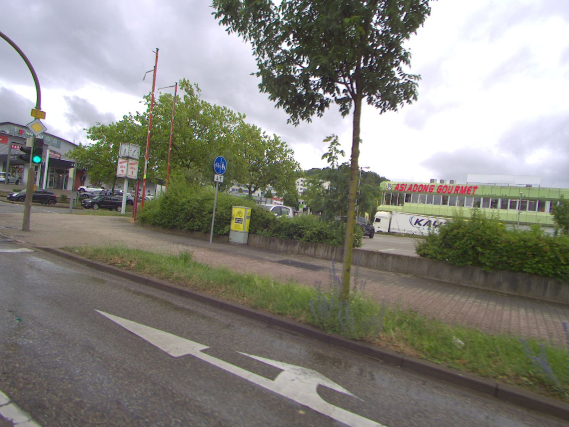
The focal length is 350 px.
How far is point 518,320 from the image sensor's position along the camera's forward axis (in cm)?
656

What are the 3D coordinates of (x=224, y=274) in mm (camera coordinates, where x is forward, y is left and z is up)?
(7302, 1231, -1218)

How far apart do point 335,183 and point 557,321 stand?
531 cm

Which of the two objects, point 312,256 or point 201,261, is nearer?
point 201,261

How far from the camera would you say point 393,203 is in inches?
2231

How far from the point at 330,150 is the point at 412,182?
5276cm

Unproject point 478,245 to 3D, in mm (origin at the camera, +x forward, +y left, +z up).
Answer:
(9578, -5400, -855)

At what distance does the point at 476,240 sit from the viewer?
31.5ft

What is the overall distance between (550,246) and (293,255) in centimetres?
748

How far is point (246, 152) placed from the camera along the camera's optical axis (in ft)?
116

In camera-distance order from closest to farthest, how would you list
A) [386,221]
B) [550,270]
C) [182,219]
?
[550,270], [182,219], [386,221]

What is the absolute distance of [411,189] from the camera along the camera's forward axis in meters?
54.7

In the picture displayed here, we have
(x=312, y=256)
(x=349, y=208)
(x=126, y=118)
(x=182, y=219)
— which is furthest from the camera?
(x=126, y=118)

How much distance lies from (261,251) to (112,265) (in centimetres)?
572

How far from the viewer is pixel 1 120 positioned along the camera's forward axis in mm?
11395

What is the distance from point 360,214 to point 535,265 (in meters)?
6.18

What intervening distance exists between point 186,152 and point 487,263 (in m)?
25.8

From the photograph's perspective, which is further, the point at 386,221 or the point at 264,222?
the point at 386,221

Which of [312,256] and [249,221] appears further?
[249,221]

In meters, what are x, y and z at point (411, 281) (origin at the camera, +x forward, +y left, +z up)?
(9.57, -3.54, -1.82)

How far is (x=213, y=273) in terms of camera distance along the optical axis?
7.25m

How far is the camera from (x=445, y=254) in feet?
33.6

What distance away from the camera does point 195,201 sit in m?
15.4
